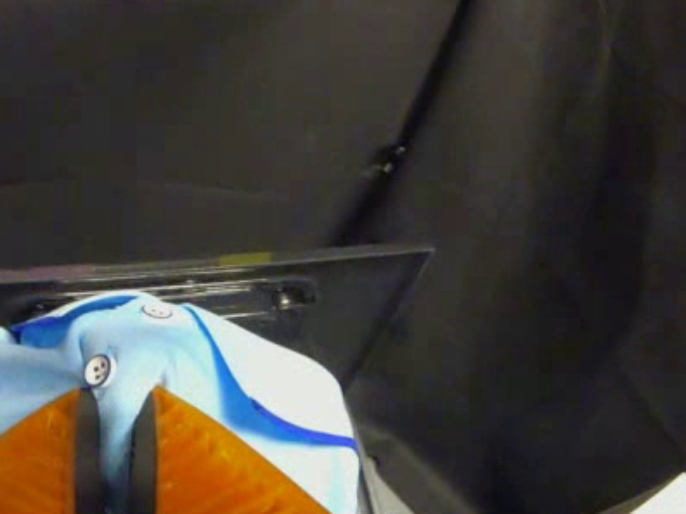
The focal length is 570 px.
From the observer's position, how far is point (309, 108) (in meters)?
0.865

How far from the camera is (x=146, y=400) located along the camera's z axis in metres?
0.133

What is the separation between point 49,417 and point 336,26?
778mm

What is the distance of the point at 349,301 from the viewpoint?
0.395 metres

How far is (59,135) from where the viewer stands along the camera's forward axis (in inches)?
26.73

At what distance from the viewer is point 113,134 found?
722 millimetres

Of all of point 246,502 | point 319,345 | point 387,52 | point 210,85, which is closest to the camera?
point 246,502

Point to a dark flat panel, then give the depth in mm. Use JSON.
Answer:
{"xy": [165, 279], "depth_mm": 304}

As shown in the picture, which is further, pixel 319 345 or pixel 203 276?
pixel 319 345

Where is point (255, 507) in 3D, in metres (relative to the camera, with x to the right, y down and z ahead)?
(-0.011, 0.053, 0.095)

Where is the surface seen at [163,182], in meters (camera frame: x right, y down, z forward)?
(-0.276, -0.131, 0.839)

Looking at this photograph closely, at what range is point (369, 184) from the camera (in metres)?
1.094

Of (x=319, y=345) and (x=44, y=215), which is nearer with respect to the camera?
(x=319, y=345)

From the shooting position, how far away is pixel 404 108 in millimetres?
974

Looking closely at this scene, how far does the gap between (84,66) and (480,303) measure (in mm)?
789

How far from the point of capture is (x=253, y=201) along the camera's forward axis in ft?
3.196

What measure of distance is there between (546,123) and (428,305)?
449 mm

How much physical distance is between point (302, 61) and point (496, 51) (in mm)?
324
